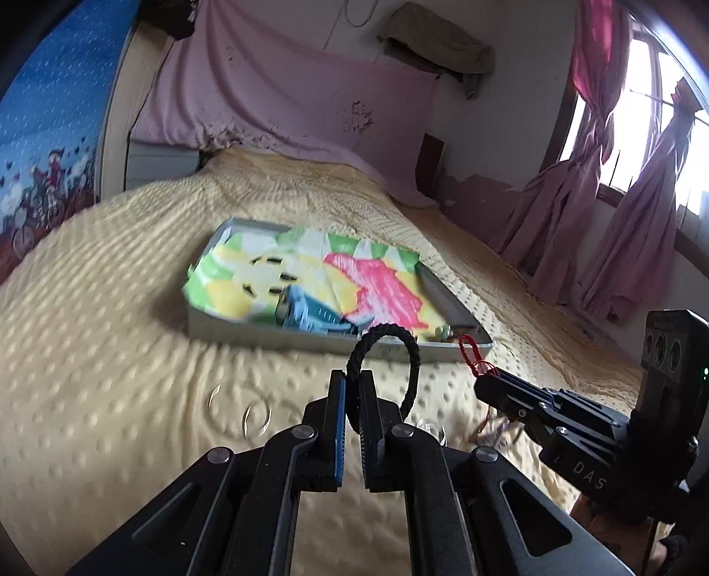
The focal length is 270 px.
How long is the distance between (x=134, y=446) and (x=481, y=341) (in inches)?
14.76

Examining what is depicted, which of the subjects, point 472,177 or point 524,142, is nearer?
point 524,142

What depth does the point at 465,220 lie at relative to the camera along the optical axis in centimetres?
148.6

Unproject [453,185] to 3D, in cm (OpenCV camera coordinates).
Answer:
(68.9, -82.3, 160.5)

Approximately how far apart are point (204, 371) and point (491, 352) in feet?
1.200

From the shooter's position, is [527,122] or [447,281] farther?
[527,122]

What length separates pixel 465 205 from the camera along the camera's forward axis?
1.482m

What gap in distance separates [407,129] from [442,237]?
0.909 metres

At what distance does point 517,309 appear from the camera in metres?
0.735

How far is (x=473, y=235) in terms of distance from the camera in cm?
139.0

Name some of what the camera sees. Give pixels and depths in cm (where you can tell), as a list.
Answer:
- grey tray [309, 339]: 22.3 cm
- black hair tie [409, 349]

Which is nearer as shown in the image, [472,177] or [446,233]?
[446,233]

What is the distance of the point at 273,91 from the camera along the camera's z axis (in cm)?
112.7

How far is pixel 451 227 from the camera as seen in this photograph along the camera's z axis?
131.6cm

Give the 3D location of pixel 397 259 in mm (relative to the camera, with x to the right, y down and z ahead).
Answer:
(84, -87, 478)

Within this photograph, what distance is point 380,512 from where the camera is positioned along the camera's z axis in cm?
14.2

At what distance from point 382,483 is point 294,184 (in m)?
0.983

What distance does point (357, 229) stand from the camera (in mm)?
628
